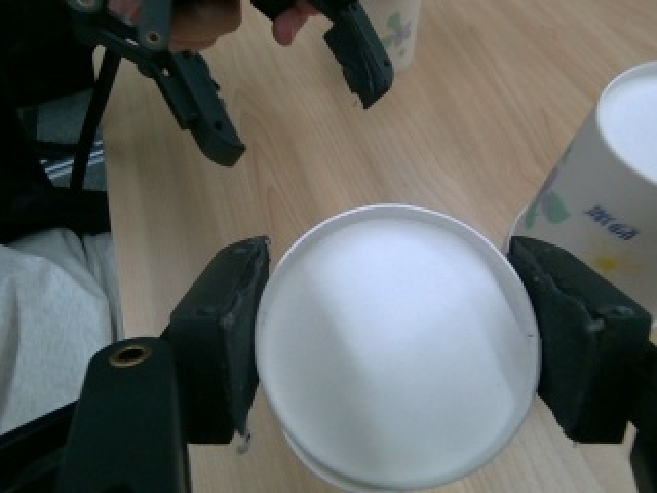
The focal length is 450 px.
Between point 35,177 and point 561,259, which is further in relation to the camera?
point 35,177

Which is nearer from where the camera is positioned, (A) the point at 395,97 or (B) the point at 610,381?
(B) the point at 610,381

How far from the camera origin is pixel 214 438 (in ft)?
0.246

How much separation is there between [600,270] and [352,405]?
0.109 metres

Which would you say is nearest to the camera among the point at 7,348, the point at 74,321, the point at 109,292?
the point at 7,348

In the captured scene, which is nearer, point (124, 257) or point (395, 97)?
point (124, 257)

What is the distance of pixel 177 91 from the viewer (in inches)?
6.68

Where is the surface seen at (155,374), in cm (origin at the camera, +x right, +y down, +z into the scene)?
(-2.5, 1.8, 6.5)

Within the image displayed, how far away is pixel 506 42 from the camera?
1.279 feet

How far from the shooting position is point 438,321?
8.2 cm

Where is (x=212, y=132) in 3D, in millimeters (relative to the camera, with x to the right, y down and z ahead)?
(-42, -41, 164)

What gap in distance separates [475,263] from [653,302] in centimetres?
10.8

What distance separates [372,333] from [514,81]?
0.356m

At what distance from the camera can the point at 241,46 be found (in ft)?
1.426

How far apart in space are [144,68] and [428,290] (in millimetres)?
145

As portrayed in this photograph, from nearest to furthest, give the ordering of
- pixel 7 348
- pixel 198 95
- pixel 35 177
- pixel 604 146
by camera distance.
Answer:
pixel 604 146 → pixel 198 95 → pixel 7 348 → pixel 35 177

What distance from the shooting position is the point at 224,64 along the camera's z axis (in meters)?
0.425

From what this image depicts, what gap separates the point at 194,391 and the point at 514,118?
0.347m

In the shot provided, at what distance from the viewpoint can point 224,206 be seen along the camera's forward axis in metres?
0.347

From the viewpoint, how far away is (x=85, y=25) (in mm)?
166

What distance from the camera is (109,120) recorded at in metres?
0.410

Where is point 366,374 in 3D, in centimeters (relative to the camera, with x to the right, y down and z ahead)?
(0.7, 2.3, 8.0)

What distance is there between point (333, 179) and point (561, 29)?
254 mm
